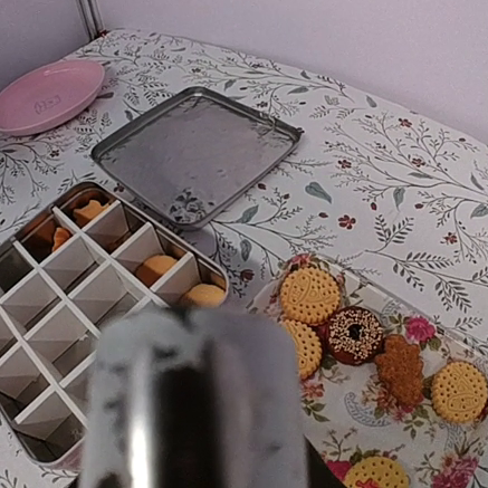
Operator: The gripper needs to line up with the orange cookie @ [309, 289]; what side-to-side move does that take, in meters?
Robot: right: 0.086 meters
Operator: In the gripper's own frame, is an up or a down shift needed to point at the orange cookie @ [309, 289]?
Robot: down
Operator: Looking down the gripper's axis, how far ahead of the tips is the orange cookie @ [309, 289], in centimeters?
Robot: 17.4 centimeters
